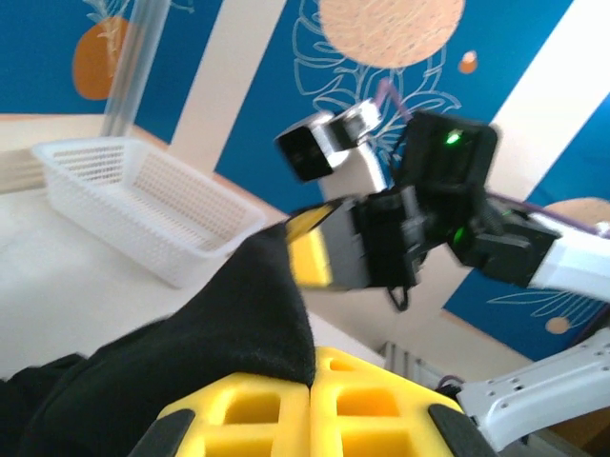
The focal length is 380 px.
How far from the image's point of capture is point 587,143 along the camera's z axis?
60.0 cm

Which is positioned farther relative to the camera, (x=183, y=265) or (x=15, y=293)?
(x=183, y=265)

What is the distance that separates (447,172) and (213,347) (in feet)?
0.852

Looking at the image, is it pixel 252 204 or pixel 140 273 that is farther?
pixel 252 204

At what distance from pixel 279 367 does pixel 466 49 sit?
26.53 inches

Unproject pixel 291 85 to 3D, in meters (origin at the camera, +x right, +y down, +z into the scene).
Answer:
(-0.027, -0.266, 0.697)

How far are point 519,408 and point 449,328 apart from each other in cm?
34.3

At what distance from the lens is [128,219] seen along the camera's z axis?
0.559 metres

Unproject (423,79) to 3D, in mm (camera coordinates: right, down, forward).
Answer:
(201, -253, 635)

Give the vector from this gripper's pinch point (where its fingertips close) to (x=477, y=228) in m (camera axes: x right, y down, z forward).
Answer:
(0.140, -0.034, 0.212)

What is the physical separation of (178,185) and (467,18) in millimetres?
613

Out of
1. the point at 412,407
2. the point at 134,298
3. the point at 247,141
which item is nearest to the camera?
the point at 412,407

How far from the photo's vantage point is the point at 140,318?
0.524m

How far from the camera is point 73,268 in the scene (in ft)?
1.787

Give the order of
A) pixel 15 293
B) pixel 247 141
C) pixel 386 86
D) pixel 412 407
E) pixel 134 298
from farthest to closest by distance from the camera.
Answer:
pixel 247 141, pixel 386 86, pixel 134 298, pixel 15 293, pixel 412 407

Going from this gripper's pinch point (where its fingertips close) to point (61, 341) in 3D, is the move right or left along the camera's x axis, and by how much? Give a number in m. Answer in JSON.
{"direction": "left", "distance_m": 0.290}

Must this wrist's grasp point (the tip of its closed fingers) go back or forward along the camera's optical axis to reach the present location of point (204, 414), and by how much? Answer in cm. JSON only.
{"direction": "back", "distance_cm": 3.1}

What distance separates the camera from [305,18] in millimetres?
659

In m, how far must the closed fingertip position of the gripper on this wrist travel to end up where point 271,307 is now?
0.018

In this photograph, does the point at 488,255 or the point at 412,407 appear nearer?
the point at 412,407

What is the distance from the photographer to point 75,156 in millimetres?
658

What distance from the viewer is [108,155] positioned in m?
0.731

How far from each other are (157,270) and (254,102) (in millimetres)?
363

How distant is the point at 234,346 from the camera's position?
0.084 m

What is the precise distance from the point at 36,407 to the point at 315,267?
31.5cm

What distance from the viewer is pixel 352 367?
0.080 metres

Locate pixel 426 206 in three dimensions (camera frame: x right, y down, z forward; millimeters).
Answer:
(100, -18, 310)
